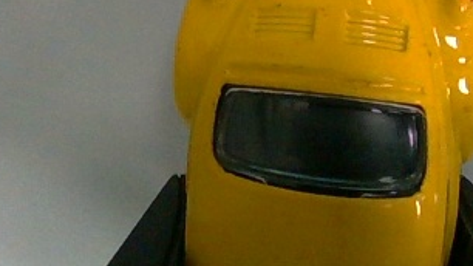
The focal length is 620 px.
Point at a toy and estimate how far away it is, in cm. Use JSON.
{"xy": [325, 181], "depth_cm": 7.4}
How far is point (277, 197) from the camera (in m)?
0.075
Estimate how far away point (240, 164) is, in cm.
7.7
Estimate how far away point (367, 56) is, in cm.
7.6
